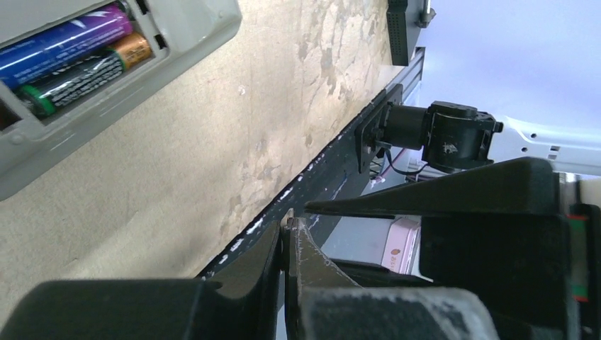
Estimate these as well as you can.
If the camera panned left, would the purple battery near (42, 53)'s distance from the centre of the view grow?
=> No
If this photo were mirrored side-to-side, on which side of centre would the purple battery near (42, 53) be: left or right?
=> Right
